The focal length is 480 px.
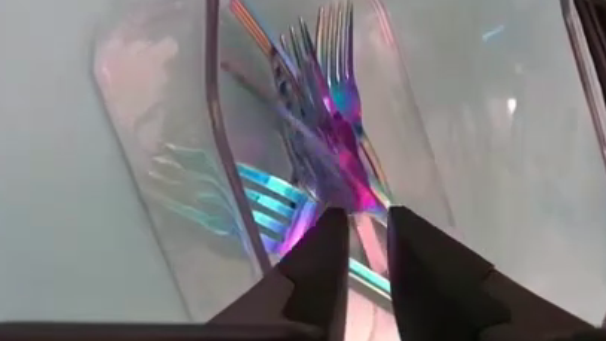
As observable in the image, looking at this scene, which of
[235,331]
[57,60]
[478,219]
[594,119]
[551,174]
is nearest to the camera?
[235,331]

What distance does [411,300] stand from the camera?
85 mm

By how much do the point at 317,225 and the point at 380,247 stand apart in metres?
0.126

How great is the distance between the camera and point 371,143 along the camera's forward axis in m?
0.231

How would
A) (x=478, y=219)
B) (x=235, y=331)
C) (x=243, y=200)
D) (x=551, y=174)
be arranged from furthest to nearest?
(x=551, y=174) > (x=478, y=219) > (x=243, y=200) > (x=235, y=331)

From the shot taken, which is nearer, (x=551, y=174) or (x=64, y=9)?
(x=64, y=9)

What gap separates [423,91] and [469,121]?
0.043 m

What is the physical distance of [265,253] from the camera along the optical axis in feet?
0.608

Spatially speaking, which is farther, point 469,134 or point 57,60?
point 469,134

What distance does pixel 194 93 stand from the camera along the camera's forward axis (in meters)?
0.176

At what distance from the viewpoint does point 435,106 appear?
10.32 inches

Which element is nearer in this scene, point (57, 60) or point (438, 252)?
point (438, 252)

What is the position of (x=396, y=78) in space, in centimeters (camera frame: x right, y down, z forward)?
(4.9, -4.8, 24.5)

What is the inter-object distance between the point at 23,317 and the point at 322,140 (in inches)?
4.44

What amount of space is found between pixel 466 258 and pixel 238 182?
11.5 cm

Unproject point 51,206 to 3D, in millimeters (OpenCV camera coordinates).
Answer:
(-77, 11, 151)

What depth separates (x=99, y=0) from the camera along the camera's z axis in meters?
0.162

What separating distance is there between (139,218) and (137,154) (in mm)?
22

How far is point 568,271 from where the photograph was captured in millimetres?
337

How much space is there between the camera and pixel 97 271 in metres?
0.157

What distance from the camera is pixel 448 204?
0.864ft

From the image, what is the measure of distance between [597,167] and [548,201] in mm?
84

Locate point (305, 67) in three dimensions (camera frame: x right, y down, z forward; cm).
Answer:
(0.1, -4.2, 19.3)
